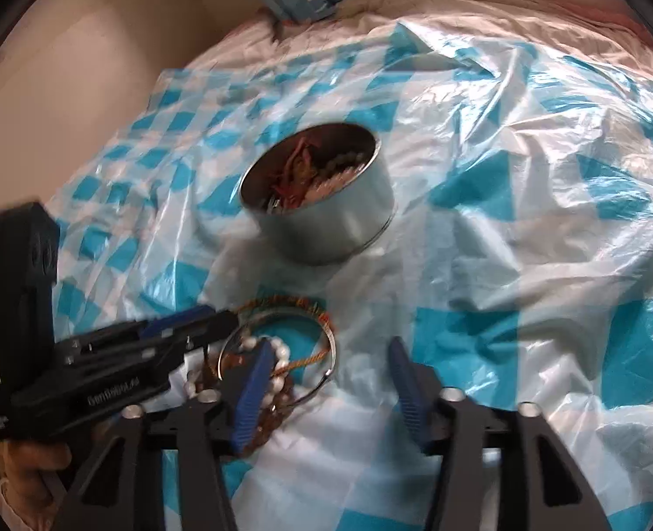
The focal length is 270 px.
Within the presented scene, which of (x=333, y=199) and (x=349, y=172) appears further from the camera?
(x=349, y=172)

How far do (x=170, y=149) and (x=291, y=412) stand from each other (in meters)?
0.523

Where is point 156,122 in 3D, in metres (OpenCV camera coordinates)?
(-0.381, -0.326, 0.456)

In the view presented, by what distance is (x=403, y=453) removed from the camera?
3.44 inches

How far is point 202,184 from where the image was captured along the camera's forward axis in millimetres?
270

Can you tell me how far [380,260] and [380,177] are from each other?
0.048 metres

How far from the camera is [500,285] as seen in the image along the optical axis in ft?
0.370

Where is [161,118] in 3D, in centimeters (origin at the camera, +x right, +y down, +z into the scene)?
(-37.3, -33.9, 45.9)

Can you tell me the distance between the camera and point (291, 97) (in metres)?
0.359

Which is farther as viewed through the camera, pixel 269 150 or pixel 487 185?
pixel 269 150

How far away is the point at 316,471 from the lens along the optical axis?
3.63 inches

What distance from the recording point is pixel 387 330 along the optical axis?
129 mm

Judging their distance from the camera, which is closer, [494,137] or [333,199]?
[333,199]

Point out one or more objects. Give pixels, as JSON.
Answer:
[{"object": "silver bangle", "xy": [324, 369]}]

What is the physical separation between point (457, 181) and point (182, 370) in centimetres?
21.2

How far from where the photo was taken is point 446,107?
20.7cm

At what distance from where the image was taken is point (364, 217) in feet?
0.494

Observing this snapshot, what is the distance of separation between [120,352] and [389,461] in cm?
12.7
